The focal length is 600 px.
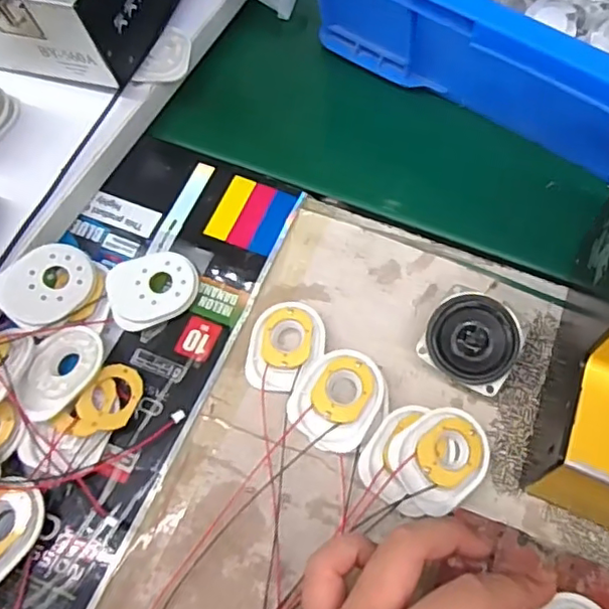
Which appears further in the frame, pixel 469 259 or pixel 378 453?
pixel 469 259

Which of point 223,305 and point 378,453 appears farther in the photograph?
point 223,305

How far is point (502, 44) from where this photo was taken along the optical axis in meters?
0.369

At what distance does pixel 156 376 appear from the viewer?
40.5cm

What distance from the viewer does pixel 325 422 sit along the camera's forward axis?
1.212 ft

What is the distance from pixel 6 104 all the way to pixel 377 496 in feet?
1.211

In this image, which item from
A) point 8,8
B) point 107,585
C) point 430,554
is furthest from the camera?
point 8,8

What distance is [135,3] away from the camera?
0.423 m

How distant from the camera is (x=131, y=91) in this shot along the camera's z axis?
0.452 metres

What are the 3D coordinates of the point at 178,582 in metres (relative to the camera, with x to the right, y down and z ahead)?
(-0.065, 0.146, 0.356)

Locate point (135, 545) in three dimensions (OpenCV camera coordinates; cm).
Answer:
(-9.1, 13.0, 36.5)

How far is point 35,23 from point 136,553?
0.336 metres

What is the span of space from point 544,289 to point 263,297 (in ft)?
0.631

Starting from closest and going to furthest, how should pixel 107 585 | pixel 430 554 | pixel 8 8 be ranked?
pixel 430 554 → pixel 107 585 → pixel 8 8

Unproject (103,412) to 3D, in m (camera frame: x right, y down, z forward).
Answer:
(-0.119, 0.062, 0.389)

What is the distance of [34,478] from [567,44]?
0.414 meters

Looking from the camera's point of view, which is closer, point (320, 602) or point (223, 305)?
point (320, 602)

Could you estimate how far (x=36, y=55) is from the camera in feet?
1.421

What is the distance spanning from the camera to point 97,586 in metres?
0.360

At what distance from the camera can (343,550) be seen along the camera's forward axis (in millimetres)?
302

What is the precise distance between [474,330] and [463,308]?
0.015m

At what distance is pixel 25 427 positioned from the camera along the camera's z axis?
0.390 meters

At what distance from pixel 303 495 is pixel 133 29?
342 millimetres
